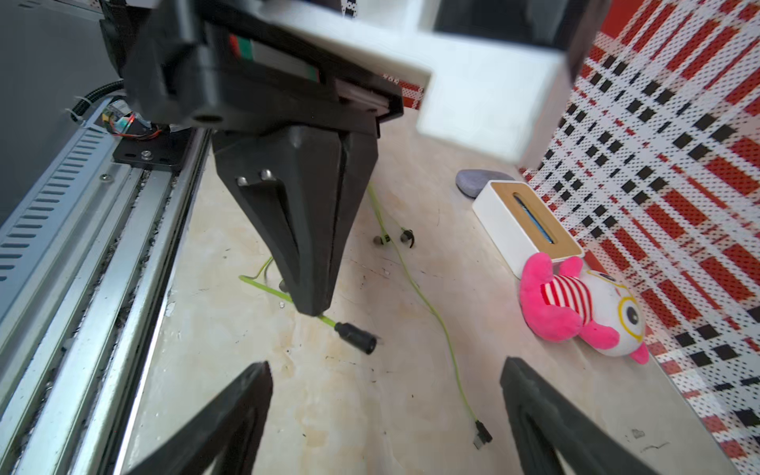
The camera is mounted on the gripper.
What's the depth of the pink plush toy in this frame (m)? The depth is 0.370 meters.
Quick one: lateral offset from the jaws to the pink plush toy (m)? Should be 0.267 meters right.
